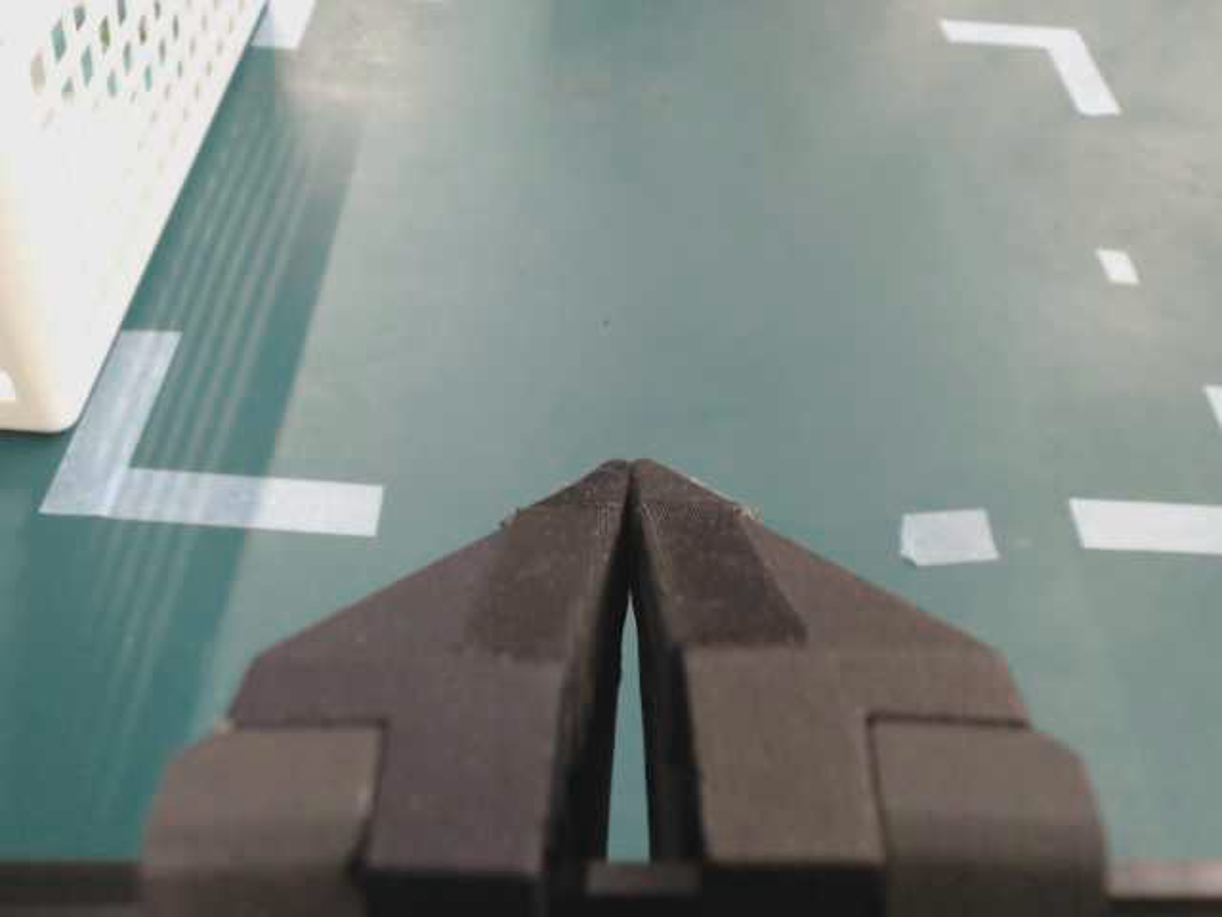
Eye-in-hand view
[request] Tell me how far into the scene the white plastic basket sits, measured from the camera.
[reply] about 32.6 centimeters
